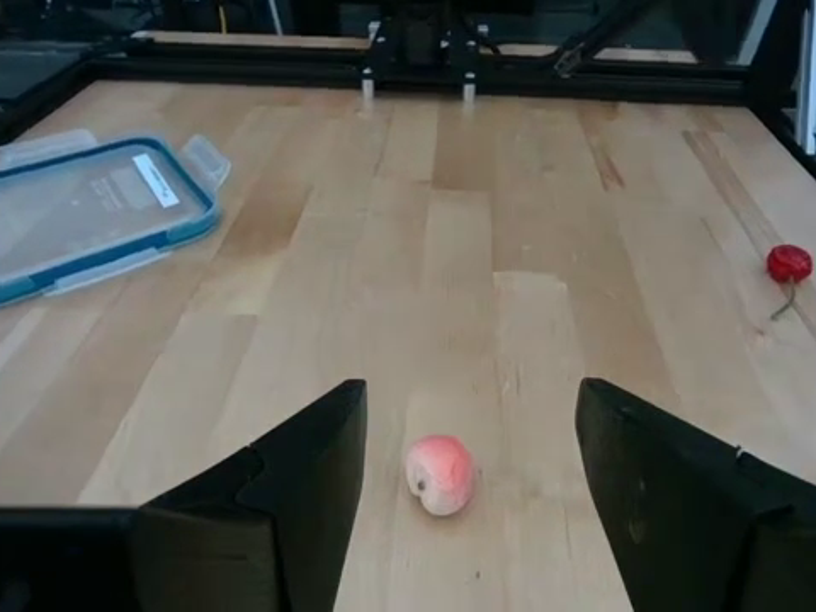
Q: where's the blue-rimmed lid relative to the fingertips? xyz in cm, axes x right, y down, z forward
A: (-26.7, -8.4, 27.9)
